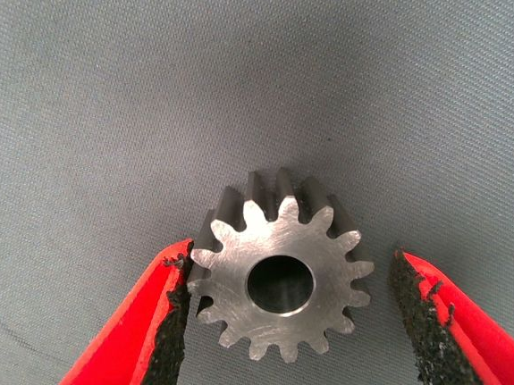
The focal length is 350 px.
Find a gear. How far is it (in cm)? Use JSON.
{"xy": [277, 266], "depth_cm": 8.9}
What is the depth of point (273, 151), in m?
0.094
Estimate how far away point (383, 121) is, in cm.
9.2
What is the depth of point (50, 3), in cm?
8.4
